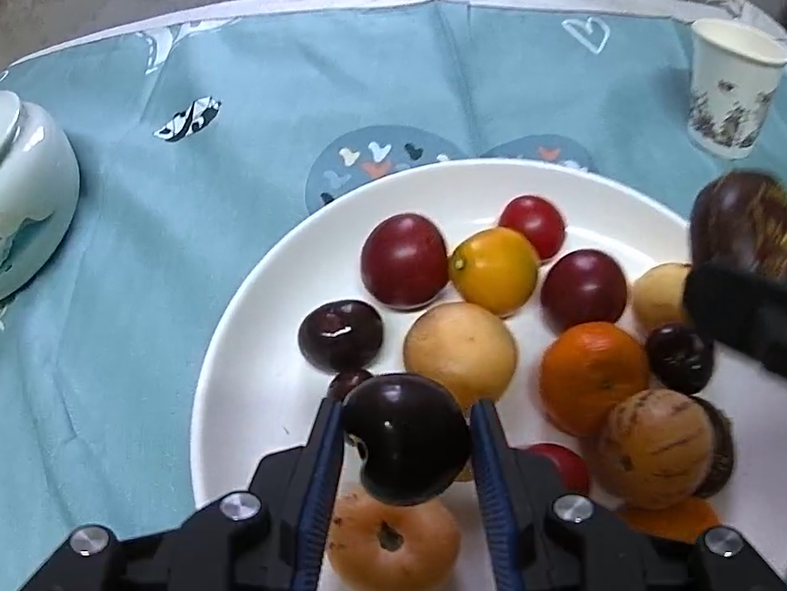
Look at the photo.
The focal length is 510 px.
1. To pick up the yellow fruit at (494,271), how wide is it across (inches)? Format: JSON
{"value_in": 1.5}
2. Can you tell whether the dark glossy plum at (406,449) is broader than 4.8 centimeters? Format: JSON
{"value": false}
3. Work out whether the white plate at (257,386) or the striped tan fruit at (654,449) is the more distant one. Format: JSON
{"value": "white plate"}
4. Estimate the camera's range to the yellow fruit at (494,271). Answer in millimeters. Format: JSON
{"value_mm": 201}
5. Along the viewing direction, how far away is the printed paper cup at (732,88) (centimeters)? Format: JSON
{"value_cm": 25.7}
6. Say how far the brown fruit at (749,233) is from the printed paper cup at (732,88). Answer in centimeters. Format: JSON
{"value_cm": 24.2}
